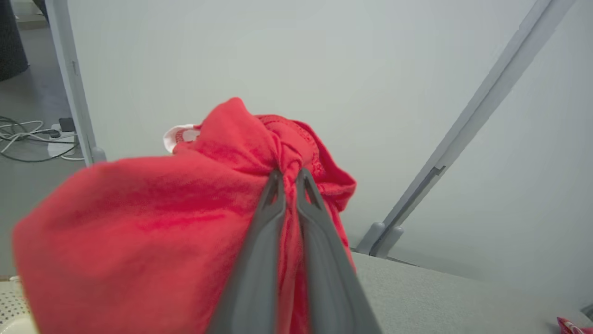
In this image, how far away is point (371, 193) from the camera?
0.690 m

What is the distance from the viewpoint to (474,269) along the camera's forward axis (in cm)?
83.5

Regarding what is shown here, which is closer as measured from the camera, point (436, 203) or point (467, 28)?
point (467, 28)

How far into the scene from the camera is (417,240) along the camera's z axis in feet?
2.582

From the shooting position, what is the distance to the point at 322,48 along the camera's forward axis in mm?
492

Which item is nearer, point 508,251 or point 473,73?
point 473,73

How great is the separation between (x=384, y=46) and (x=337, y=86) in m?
0.127

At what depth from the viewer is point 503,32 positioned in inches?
17.28

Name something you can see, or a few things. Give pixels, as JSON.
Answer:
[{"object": "red garment", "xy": [138, 223]}]

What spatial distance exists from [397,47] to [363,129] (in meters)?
0.196

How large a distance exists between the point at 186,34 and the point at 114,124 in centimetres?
37.2

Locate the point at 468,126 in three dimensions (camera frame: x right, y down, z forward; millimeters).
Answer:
(429, -86, 550)

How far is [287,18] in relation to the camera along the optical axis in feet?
1.534

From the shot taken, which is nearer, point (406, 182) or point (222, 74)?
point (222, 74)

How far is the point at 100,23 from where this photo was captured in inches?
19.92

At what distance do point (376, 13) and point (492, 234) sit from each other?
78.4cm

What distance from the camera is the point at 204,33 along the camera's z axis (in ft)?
1.636

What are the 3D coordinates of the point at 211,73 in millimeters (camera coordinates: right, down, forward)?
(-199, -212, 545)
